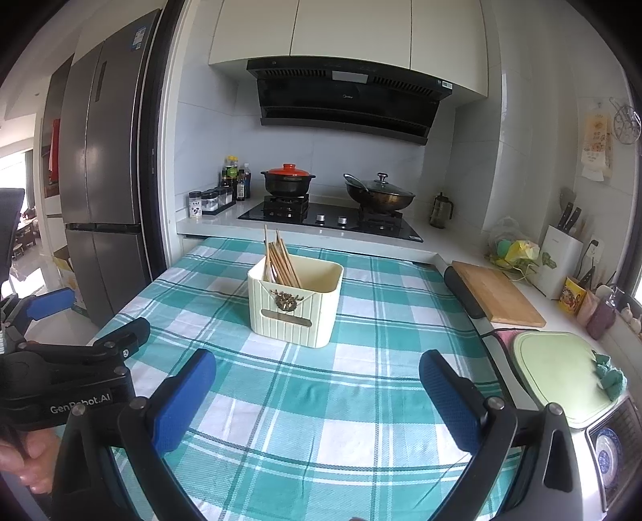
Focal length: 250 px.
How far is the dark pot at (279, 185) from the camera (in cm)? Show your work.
True span ≈ 19.6 cm
Opposite edges: (265, 183), (309, 186)
Apparent span = √((309 - 265)² + (186 - 183)²) = 44 px
Depth = focal length × true span / apparent span = 250 × 19.6 / 44 = 111.4 cm
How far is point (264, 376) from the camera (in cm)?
38.1
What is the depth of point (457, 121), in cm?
100.7
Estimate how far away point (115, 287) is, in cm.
100.7
